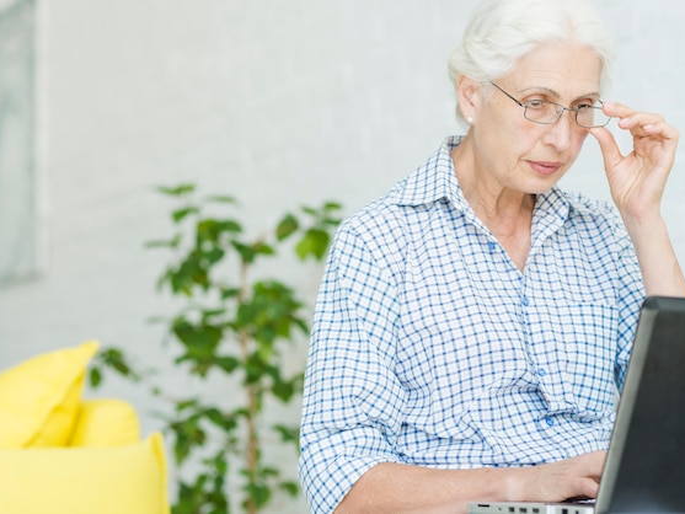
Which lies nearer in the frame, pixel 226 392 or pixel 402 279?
pixel 402 279

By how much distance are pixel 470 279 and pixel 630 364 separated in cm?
73

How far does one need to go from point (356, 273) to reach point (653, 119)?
0.52 metres

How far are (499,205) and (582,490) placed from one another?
0.72 metres

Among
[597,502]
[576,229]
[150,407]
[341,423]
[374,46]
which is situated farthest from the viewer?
[150,407]

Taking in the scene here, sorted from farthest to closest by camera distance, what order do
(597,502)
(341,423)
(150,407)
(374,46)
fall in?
(150,407) → (374,46) → (341,423) → (597,502)

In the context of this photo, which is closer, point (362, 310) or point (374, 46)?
point (362, 310)

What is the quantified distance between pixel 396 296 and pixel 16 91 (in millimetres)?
3470

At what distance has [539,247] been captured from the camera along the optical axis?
1.89m

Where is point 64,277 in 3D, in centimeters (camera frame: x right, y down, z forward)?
(-106, 8, 456)

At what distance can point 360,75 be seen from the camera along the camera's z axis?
10.4 ft

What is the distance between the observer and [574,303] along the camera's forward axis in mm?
1861

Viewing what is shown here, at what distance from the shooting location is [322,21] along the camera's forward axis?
3305 millimetres

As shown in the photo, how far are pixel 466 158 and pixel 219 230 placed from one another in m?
1.17

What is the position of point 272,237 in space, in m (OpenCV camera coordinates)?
(-0.21, -0.06, 3.51)

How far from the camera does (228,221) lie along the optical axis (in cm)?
297

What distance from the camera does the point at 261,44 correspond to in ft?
11.6

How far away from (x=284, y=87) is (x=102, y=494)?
1.69 m

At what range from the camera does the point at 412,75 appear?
3.00 metres

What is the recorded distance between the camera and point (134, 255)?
4.12 meters

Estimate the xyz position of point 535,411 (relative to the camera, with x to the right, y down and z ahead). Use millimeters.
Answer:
(288, 230, 1777)

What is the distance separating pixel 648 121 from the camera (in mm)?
1825

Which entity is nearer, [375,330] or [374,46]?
[375,330]
